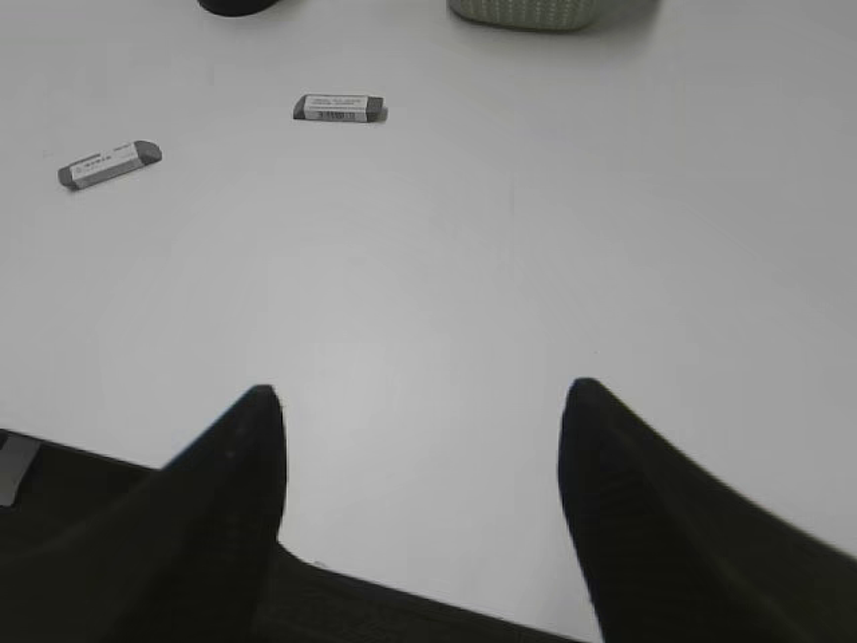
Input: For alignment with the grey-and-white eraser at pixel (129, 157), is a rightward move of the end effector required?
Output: nope
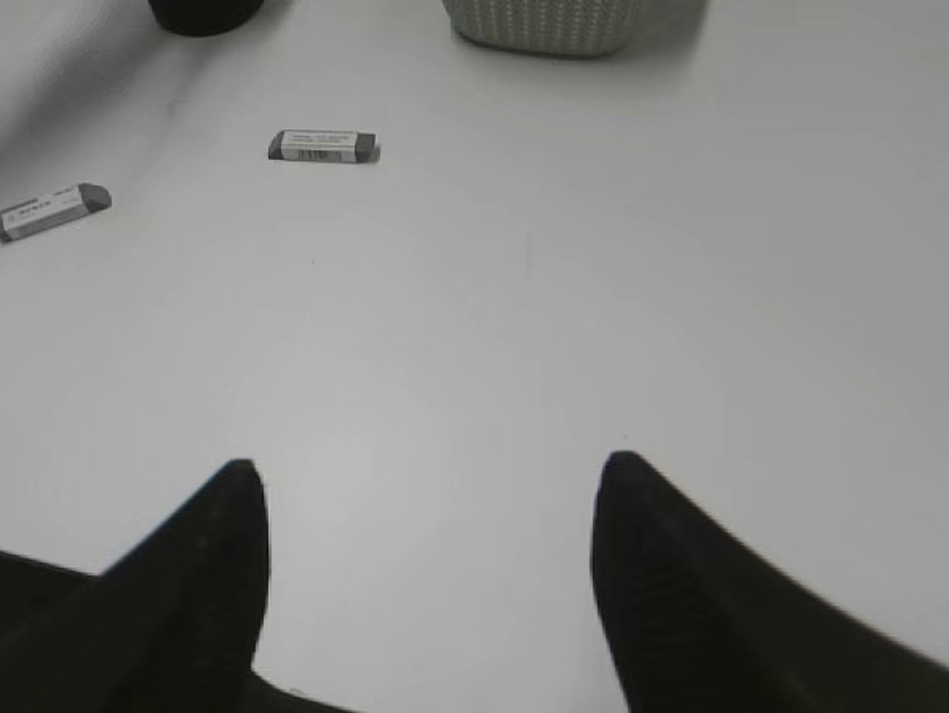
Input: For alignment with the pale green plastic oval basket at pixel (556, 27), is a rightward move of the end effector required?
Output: yep
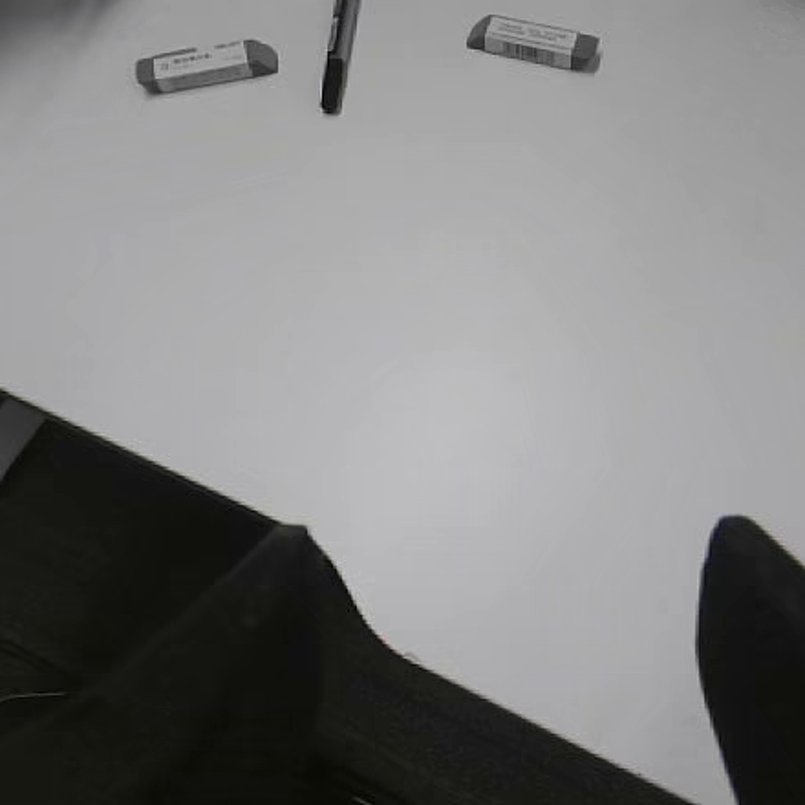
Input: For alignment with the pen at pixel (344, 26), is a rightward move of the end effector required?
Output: nope
